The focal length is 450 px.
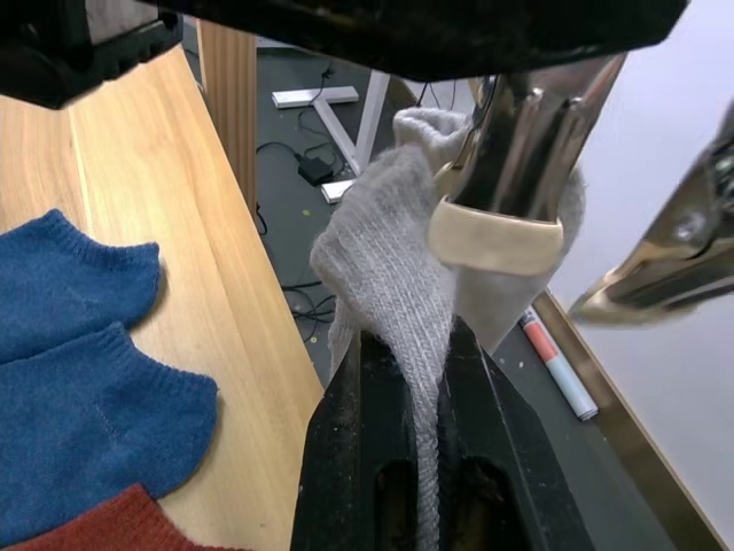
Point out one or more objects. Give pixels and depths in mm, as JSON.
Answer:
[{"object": "light grey sock", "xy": [385, 258], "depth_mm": 76}, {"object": "marker", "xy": [556, 362], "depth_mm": 1093}]

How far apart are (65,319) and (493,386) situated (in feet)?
0.83

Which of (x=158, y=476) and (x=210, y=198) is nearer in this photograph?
(x=158, y=476)

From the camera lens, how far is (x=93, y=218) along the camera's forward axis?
295mm

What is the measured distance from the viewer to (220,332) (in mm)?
264

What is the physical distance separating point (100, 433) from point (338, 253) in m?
0.20

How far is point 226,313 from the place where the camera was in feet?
0.89

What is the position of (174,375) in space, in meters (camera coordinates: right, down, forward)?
(-0.098, 0.053, 0.230)

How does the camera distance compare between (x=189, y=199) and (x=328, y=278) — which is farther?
(x=189, y=199)

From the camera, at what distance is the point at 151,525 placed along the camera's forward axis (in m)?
0.19

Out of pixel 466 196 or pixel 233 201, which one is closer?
pixel 466 196

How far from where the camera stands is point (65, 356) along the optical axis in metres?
0.23

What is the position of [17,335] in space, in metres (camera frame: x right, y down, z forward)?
(-0.180, 0.032, 0.230)

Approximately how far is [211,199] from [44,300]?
124mm

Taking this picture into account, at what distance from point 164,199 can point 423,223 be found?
0.941 feet

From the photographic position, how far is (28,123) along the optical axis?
34.4cm

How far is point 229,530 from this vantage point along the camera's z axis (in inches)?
8.12

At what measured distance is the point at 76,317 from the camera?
0.24 meters
